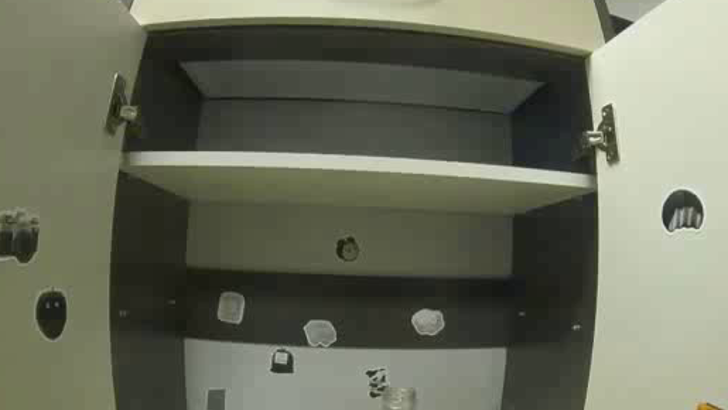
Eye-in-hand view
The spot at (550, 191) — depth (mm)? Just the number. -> 446
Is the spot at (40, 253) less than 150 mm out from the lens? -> nope
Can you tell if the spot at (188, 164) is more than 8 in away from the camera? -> yep
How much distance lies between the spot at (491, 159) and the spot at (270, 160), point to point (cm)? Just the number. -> 37.6
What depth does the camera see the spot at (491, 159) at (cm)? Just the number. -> 65.4
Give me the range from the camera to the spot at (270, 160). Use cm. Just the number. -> 39.7
